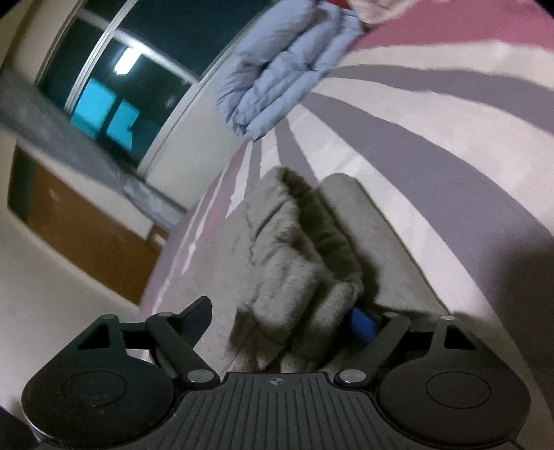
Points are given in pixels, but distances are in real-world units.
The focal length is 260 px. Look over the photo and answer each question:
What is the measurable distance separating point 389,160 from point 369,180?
0.024m

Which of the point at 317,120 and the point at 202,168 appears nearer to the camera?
the point at 317,120

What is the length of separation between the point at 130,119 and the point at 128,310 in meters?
1.786

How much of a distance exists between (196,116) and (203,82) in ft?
0.772

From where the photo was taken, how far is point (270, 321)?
11.1cm

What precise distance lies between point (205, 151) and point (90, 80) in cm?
110.3

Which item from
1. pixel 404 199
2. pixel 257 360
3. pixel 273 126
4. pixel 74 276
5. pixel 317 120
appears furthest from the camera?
pixel 74 276

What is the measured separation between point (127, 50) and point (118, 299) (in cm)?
220.1

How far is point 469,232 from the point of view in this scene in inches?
4.14

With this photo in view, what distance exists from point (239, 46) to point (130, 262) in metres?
1.948

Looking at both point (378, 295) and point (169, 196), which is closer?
point (378, 295)

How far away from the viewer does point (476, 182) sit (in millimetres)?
112

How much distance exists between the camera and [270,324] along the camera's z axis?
111 millimetres

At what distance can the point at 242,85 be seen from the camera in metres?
0.652

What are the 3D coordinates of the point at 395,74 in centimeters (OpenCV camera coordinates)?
(15.7, -22.0, 26.5)

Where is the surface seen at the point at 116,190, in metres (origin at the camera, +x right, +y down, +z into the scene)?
(-1.134, -0.348, 1.550)

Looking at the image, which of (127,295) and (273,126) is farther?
(127,295)

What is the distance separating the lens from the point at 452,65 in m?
0.175

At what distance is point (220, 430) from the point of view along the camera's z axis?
3.9cm

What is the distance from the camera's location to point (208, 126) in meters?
1.500

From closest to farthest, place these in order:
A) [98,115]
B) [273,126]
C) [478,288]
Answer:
1. [478,288]
2. [273,126]
3. [98,115]

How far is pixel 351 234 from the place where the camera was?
15.1cm

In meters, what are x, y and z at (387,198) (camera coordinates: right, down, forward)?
(0.079, -0.029, 0.170)
